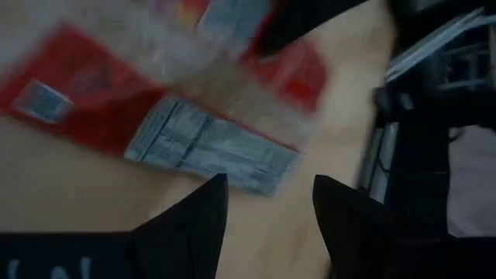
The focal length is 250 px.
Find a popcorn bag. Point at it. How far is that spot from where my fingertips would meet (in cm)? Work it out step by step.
Where the fingertips would meet: pixel (273, 185), depth ≈ 11.0 cm
Popcorn bag: pixel (118, 80), depth ≈ 12.5 cm
Forward = object depth − fingertip depth = 12.5 − 11.0 = 1.5 cm
Right of the fingertips ≈ -7.6 cm
Down from the fingertips ≈ -5.0 cm
Straight-line distance = √(forward² + right² + down²) = √(1.5² + (-7.6)² + (-5.0)²) = 9.2 cm
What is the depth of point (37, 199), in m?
0.103
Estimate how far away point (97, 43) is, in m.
0.119
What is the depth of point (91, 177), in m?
0.117
